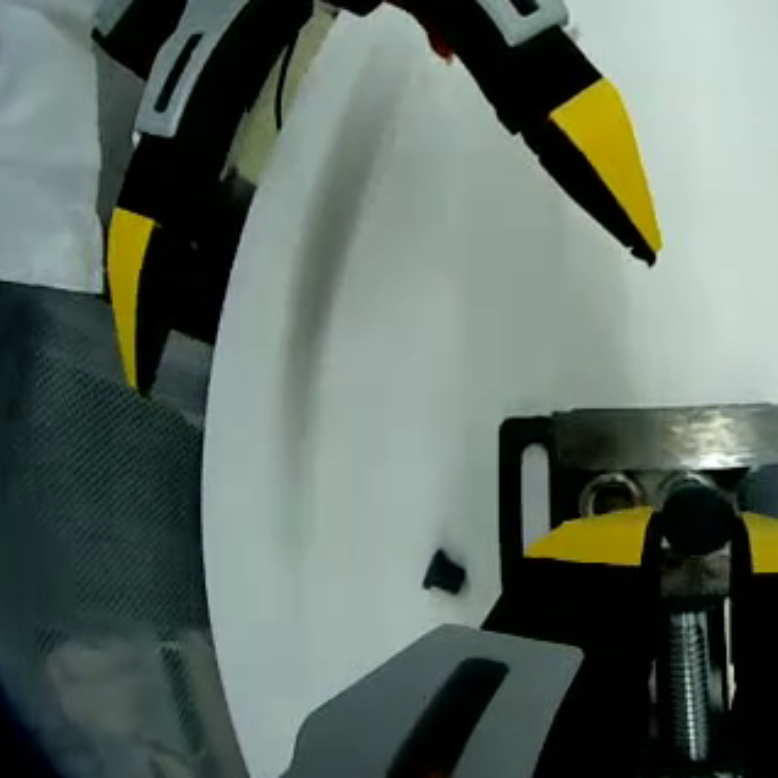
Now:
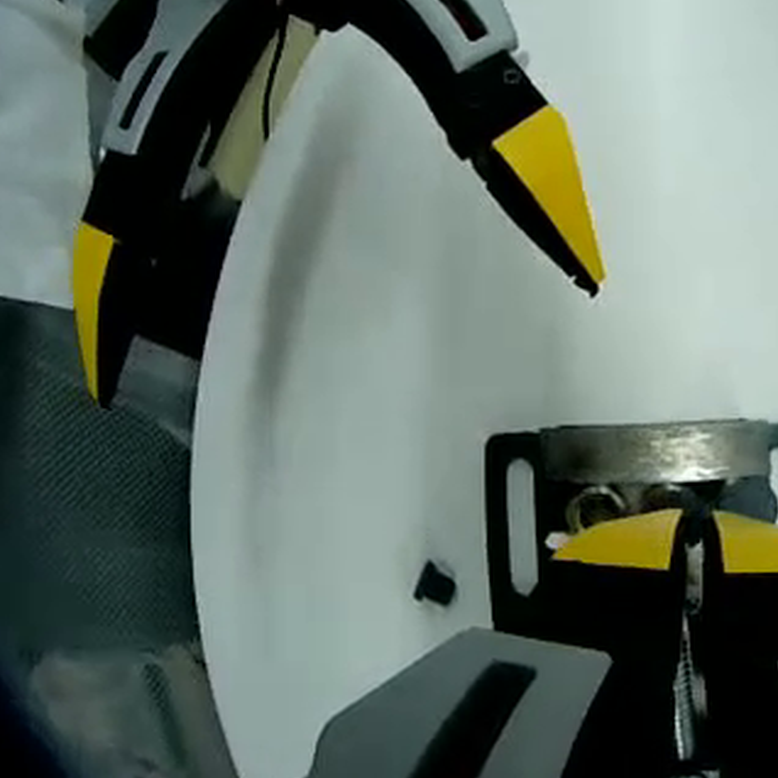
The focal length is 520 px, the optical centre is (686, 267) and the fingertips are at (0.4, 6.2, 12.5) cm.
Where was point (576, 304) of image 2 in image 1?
[609, 284]
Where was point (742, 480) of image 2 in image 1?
[766, 468]
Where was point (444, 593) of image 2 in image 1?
[453, 581]
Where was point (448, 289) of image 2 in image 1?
[474, 272]
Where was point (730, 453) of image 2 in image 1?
[754, 440]
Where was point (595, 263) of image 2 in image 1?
[653, 232]
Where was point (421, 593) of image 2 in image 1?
[430, 582]
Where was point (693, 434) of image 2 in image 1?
[715, 419]
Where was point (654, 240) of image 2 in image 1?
[688, 219]
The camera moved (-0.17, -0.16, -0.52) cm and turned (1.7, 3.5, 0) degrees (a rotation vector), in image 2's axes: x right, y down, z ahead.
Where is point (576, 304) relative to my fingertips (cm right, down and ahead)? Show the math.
Match in image 1: (609, 284)
Lens distortion: small
With the camera's turn undone = (609, 284) rotated by (-1.7, -3.5, 0) degrees = (576, 300)
Disparity in y = 300 − 304 = -4 px, too small to triangulate
Estimated depth ≈ 23.0 cm
Right of the camera = (x − centre x) × depth ÷ focal length = (576 − 686) × 23.0 ÷ 520 = -4.9 cm
Down from the camera = (y − centre y) × depth ÷ focal length = (304 − 267) × 23.0 ÷ 520 = 1.6 cm
From the fingertips = (right, down, depth) − fingertips = (-4.9, 1.6, 23.0) − (0.4, 6.2, 12.5) = (-5.3, -4.6, 10.5) cm
Between the fingers? no
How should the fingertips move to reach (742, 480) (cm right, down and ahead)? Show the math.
Match in image 1: (766, 468)
Lens distortion: small
With the camera's turn undone = (766, 468) rotated by (-1.7, -3.5, 0) degrees = (735, 484)
Disparity in x = 735 − 742 = -7 px, too small to triangulate
Estimated depth ≈ 14.6 cm
Right of the camera ≈ 1.7 cm
Down from the camera ≈ 6.4 cm
From the fingertips = (right, down, depth) − fingertips = (1.7, 6.4, 14.6) − (0.4, 6.2, 12.5) = (1.3, 0.2, 2.1) cm
Between the fingers? no
